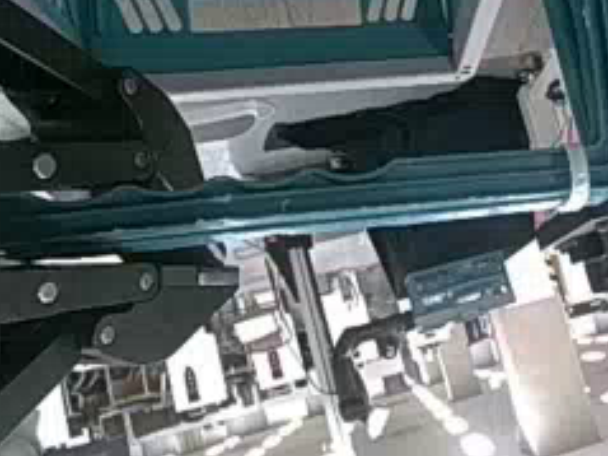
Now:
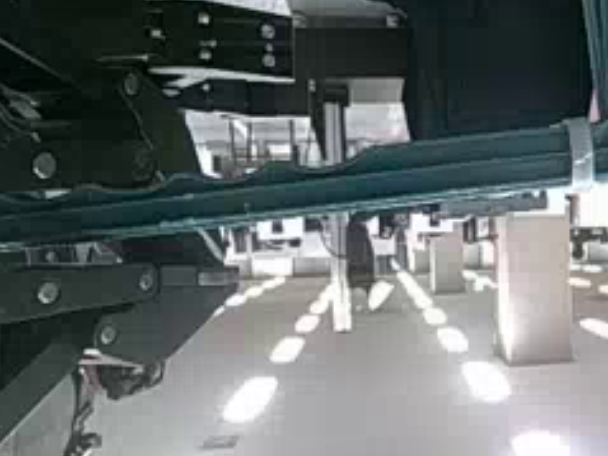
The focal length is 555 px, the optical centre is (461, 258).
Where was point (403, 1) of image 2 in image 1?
[341, 144]
